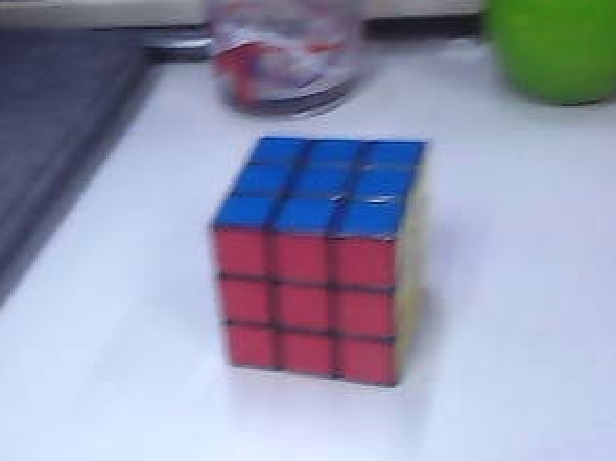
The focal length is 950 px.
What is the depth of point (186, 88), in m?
0.498
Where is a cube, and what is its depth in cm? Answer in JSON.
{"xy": [320, 220], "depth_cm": 27.8}
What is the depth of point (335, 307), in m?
0.288
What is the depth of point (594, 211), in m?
0.358
